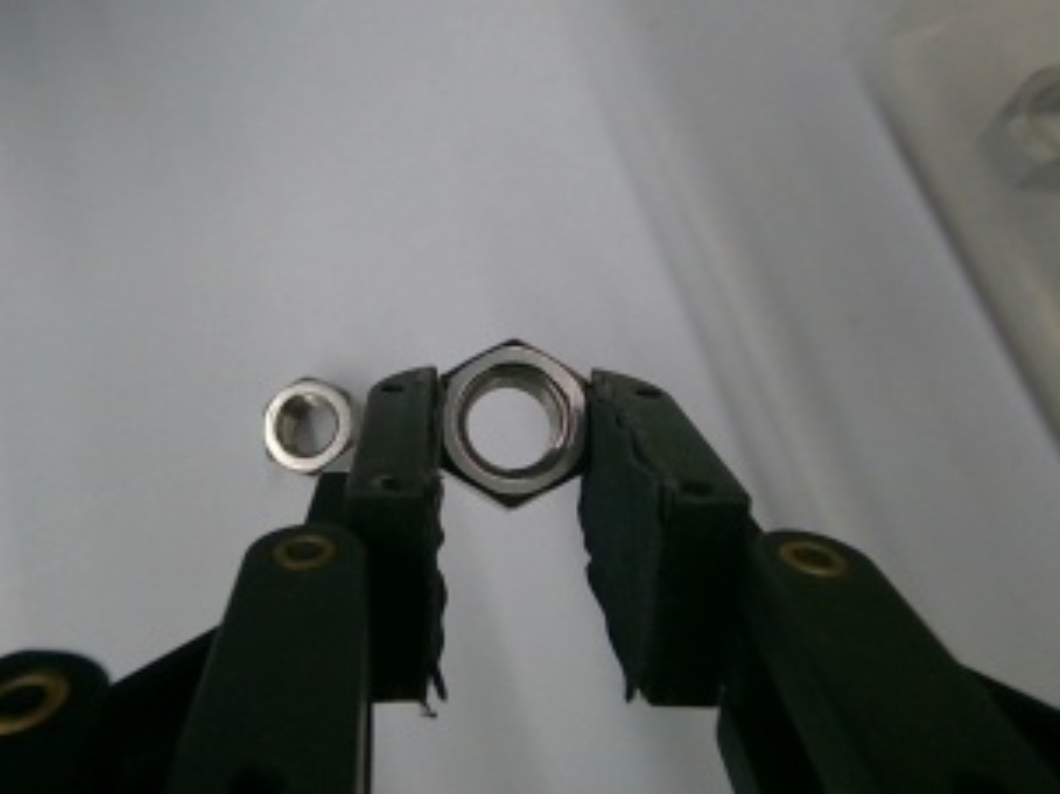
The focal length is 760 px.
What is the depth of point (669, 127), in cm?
19.3
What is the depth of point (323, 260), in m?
0.196
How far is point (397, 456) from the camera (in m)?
0.081
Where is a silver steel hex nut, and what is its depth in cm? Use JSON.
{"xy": [309, 397], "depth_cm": 18.1}
